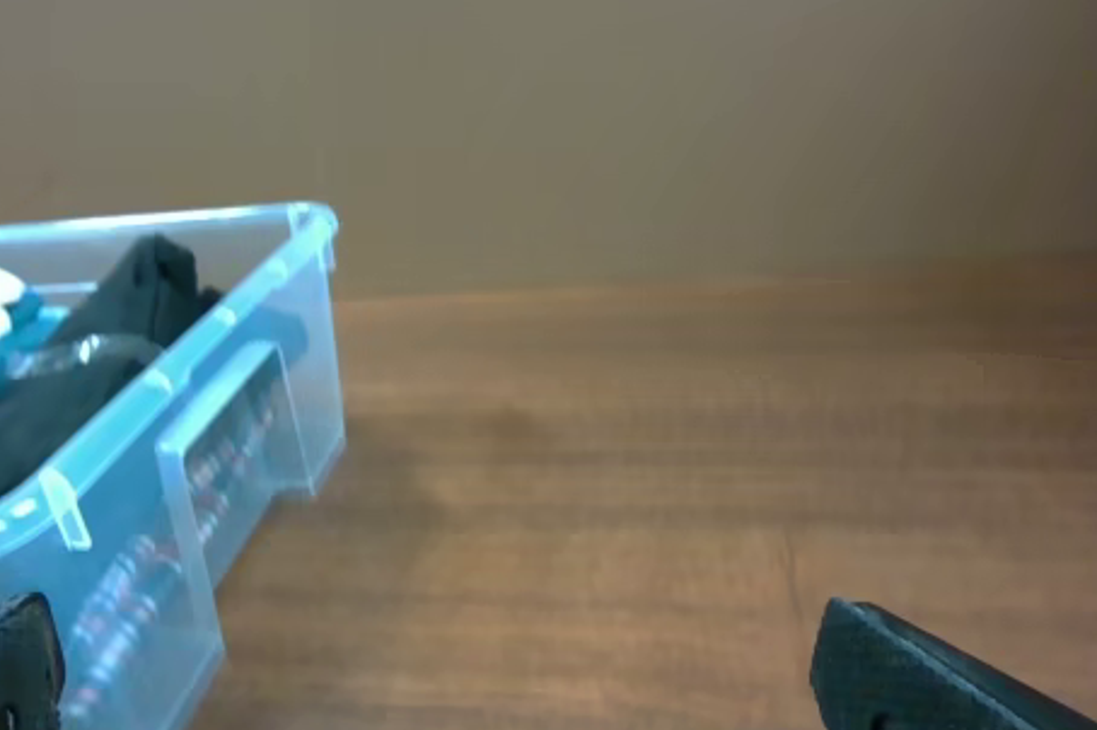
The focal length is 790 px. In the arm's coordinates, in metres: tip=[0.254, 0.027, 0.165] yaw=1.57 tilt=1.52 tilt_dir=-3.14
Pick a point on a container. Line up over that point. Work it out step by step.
Container: at (117, 532)
Spot straight below the gripper: below the image
Gap right in the image: about -0.125 m
Gap up in the image: about 0.133 m
Image right, in the arm's axes = (cos(yaw), sin(yaw)) = (cos(1.57), sin(1.57)) = (0.001, 1.000)
Image up, in the arm's axes = (-sin(yaw), cos(yaw)) = (-1.000, 0.001)
Move = gap right * image right + gap up * image up = -0.125 * (0.001, 1.000) + 0.133 * (-1.000, 0.001) = (-0.133, -0.125) m
Goal = tip + move = (0.254, 0.027) + (-0.133, -0.125) = (0.121, -0.098) m
Length of the move = sqrt((-0.133)^2 + (-0.125)^2) = 0.183 m
Lined up before moving (within 0.02 m)? 0.183 >= 0.02, so no
